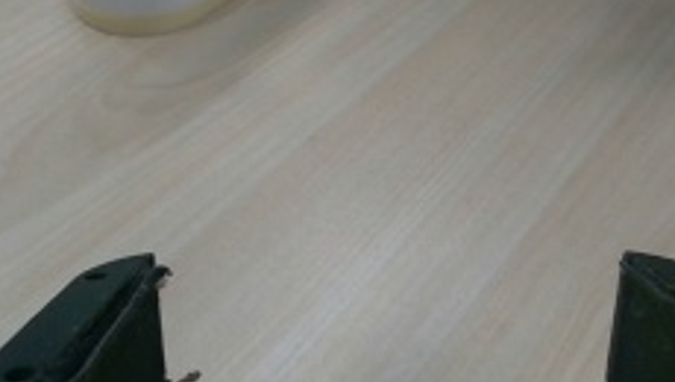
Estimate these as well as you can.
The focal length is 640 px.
Camera distance of pixel (312, 251) (inches)? Digits only.
=> 7.6
Between pixel (553, 368) and pixel (526, 171), how much farther out is the latter (inches)? Digits only.
=> 1.9
If you stretched a string from pixel (526, 171) straight to pixel (570, 42), how long would it be (inches)? Digits only.
=> 3.2
What distance is pixel (570, 42) from the camera at (inches)? Digits only.
=> 10.6
depth of pixel (520, 130)
Report lengths in inches. Digits only.
=> 9.1
What's the distance to pixel (403, 71) from the camera position (inches)? Digits only.
=> 9.9
dist pixel (553, 368) to pixel (520, 130) (inches)? Digits only.
=> 3.7
Could you tell me how far apart pixel (327, 327) and pixel (403, 71) really are (inches)? Digits only.
=> 4.6
